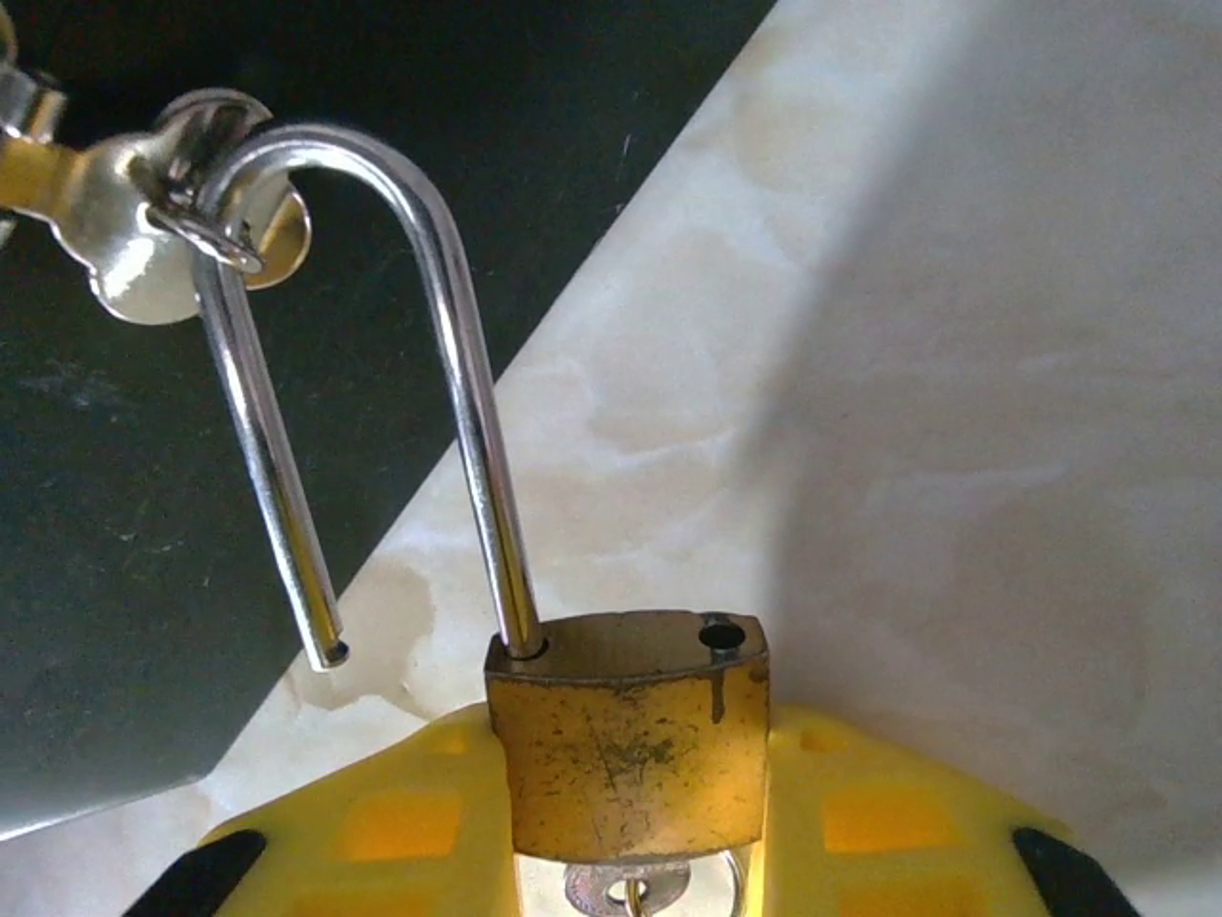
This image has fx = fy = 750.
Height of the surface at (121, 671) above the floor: 30 mm
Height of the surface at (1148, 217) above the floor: 0 mm
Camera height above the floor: 96 mm
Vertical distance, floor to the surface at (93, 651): 36 mm
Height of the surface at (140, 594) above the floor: 34 mm
